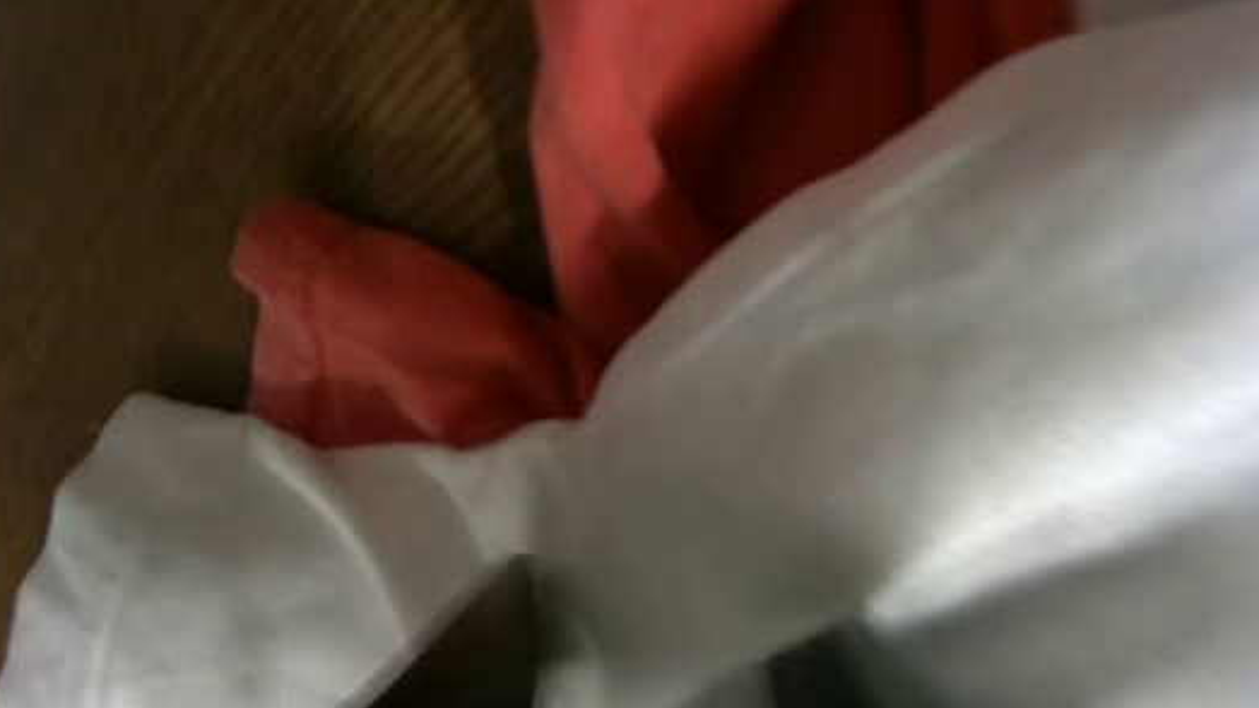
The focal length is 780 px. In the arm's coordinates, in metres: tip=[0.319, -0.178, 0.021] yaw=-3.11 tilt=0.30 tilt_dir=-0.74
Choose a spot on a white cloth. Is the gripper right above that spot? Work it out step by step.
White cloth: pixel (1012, 417)
Going straight down, the gripper lands at: (653, 597)
Gap right in the picture ≈ 0.035 m
Gap up in the picture ≈ 0.031 m
Picture right, in the arm's axes = (cos(yaw), sin(yaw)) = (cos(-3.11), sin(-3.11)) = (-1.000, -0.032)
Picture up, in the arm's axes = (-sin(yaw), cos(yaw)) = (0.032, -1.000)
Move = gap right · picture right + gap up · picture up = 0.035 · (-1.000, -0.032) + 0.031 · (0.032, -1.000) = (-0.034, -0.032) m
Goal = tip + move = (0.319, -0.178) + (-0.034, -0.032) = (0.285, -0.210) m
Distance to move = √((-0.034)² + (-0.032)²) = 0.047 m
Lined up (within 0.02 m)? 0.047 ≥ 0.02, so no
